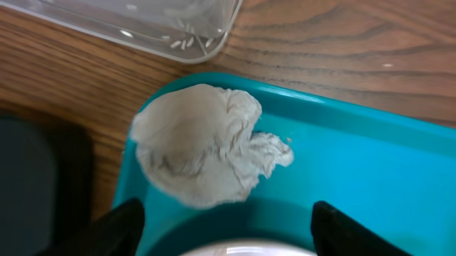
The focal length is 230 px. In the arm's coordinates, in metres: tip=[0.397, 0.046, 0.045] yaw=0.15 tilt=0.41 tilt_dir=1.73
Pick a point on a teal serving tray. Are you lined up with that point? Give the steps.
Teal serving tray: pixel (372, 166)
Going straight down, the gripper lands at: (226, 198)
Offset right in the image ≈ 0.090 m
Offset up in the image ≈ 0.009 m
Image right, in the arm's axes = (cos(yaw), sin(yaw)) = (cos(0.15), sin(0.15)) = (0.989, 0.149)
Image up, in the arm's axes = (-sin(yaw), cos(yaw)) = (-0.149, 0.989)
Move = offset right · image right + offset up · image up = 0.090 · (0.989, 0.149) + 0.009 · (-0.149, 0.989) = (0.088, 0.022) m
Goal = tip + move = (0.397, 0.046) + (0.088, 0.022) = (0.485, 0.068) m
Distance to move = √(0.088² + 0.022²) = 0.091 m
Lined up (within 0.02 m)? 0.091 ≥ 0.02, so no
